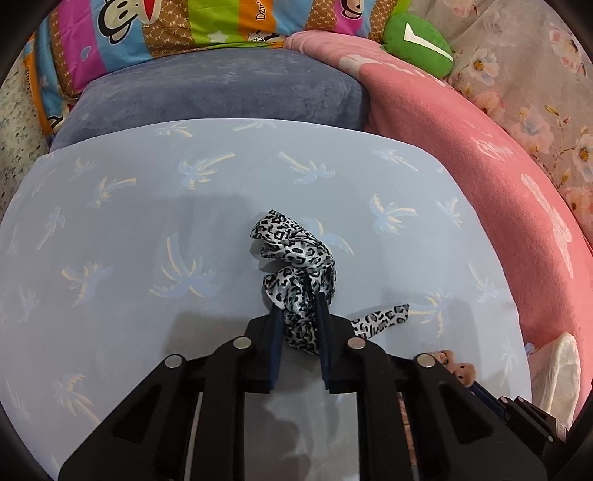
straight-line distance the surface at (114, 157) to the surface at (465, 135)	0.51 m
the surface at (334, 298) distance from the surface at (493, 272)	0.19 m
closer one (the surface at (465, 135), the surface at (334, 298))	The surface at (334, 298)
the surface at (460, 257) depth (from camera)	0.18 m
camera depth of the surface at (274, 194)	0.17 m
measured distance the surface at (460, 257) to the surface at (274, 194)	0.18 m
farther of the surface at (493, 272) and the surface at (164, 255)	The surface at (493, 272)
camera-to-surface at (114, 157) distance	0.17 m
